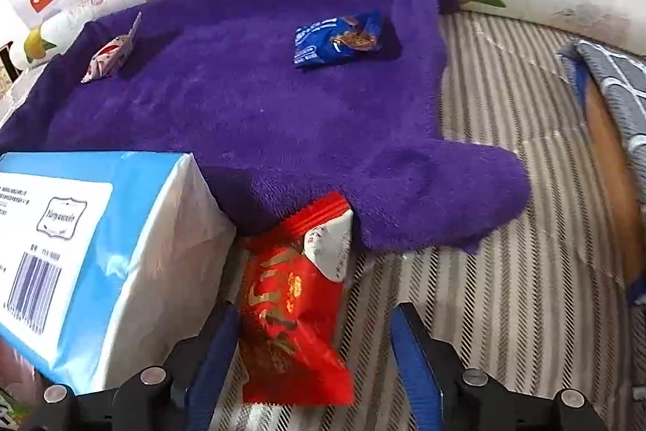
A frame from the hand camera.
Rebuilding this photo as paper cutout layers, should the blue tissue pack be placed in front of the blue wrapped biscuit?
yes

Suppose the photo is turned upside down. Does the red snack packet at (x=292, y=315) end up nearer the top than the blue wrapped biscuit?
yes

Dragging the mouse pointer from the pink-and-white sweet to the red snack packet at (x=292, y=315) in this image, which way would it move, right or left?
right

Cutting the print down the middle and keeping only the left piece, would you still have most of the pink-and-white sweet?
yes

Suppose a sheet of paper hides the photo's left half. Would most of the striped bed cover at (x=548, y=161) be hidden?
no

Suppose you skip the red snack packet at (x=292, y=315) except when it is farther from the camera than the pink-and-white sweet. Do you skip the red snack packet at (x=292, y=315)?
yes

